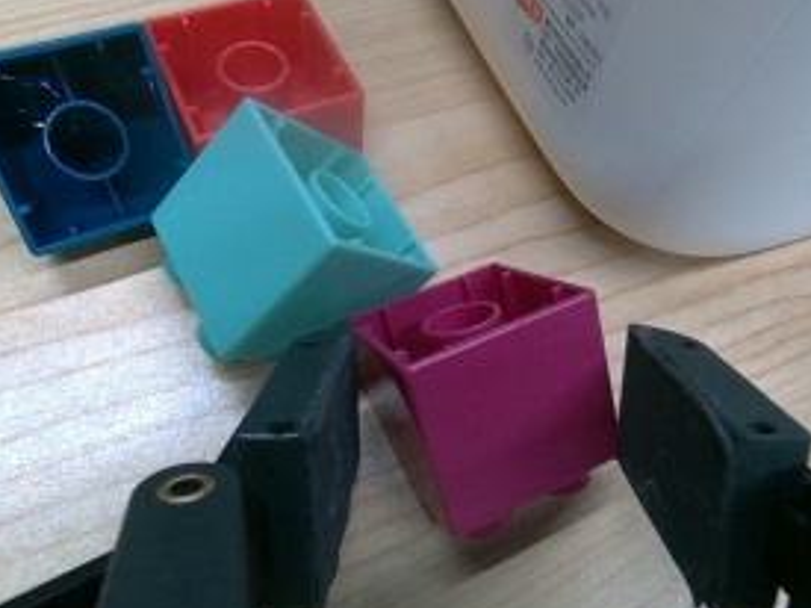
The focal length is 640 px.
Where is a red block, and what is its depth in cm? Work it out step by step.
Position in the image: (243, 48)
Opposite edges: (167, 73), (350, 70)
Size in pixels = √((350 - 167)² + (73 - 70)²) = 183 px
True size ≈ 3.3 cm
Depth = focal length · true size / size in pixels = 640 · 3.3 / 183 = 11.5 cm
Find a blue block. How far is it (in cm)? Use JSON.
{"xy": [66, 110], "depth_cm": 10.8}
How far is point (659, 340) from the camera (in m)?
0.086
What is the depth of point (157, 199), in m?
0.118
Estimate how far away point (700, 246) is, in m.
0.121
